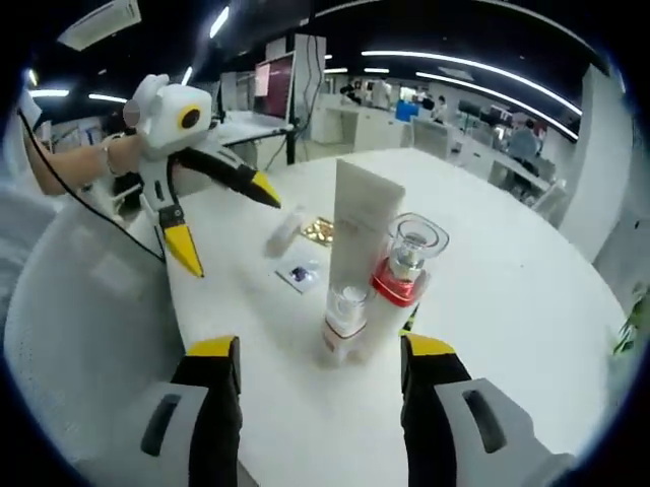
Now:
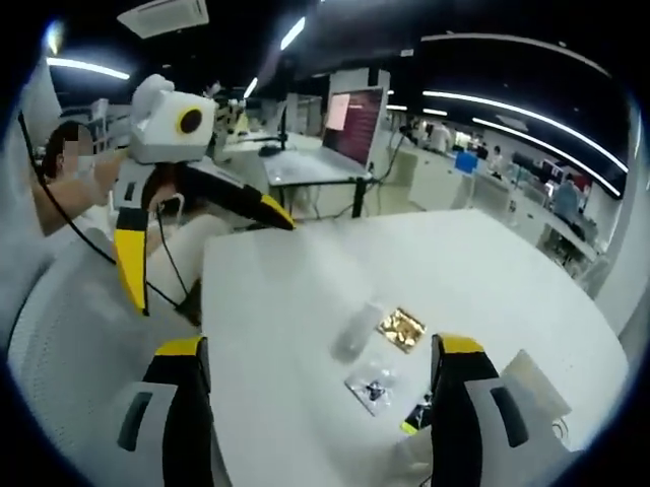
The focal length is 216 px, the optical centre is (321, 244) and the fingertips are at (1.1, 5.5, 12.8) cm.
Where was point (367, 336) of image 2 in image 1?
[291, 237]
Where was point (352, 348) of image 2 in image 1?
[279, 247]
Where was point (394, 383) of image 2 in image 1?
[316, 267]
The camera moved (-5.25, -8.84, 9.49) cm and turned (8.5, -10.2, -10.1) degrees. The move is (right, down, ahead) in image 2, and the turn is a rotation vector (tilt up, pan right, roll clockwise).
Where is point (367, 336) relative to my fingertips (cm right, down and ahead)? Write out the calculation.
In image 1: (291, 237)
Lens distortion: too large to triangulate
Estimated depth ≈ 25.8 cm
Right of the camera ≈ 6.0 cm
Down from the camera ≈ 12.0 cm
Offset = (right, down, depth) - fingertips = (6.0, 12.0, 25.8) - (1.1, 5.5, 12.8) = (4.9, 6.5, 13.0) cm
Between the fingers? no
